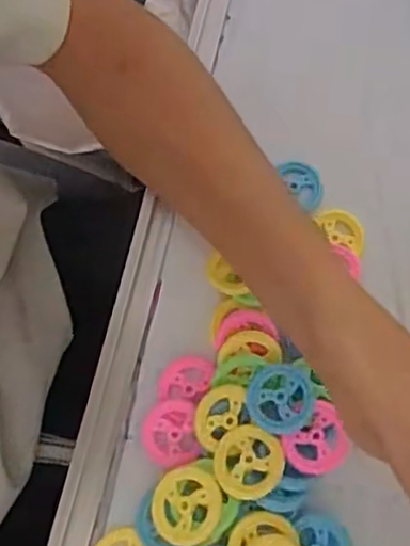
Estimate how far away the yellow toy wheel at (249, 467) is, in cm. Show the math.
Endpoints: (249, 424), (249, 500)
Physical size ~ 3.3 cm
Size in the image = 500 - 424 = 76 px
Focal length ~ 660 px
Depth = focal length * physical size / size in the image = 660 * 3.3 / 76 = 28.7 cm
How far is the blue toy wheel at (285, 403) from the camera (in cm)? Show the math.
Endpoints: (280, 363), (280, 435)
Physical size ~ 3.2 cm
Size in the image = 435 - 363 = 72 px
Depth = focal length * physical size / size in the image = 660 * 3.2 / 72 = 29.3 cm
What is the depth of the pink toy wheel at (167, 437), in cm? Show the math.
Endpoints: (170, 399), (170, 468)
Physical size ~ 3.1 cm
Size in the image = 468 - 399 = 69 px
Depth = focal length * physical size / size in the image = 660 * 3.1 / 69 = 29.7 cm
